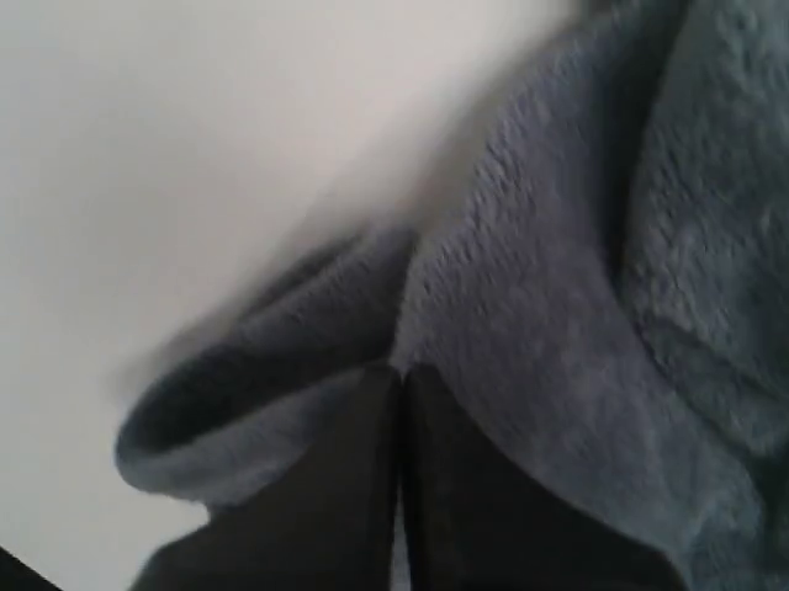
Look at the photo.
### Where is the towel at pixel (596,304) left-right relative to the gripper fingers, and how far (inches)?
Best guess: 2.1 inches right.

### Would the towel at pixel (596,304) remain out ahead of the end effector after it moves 3 inches forward? (Y/N)
N.

### In the gripper's frame of reference, is the towel at pixel (596,304) up or down from the jaws' axis, and how much (inches)?
0.3 inches up in the wrist view.

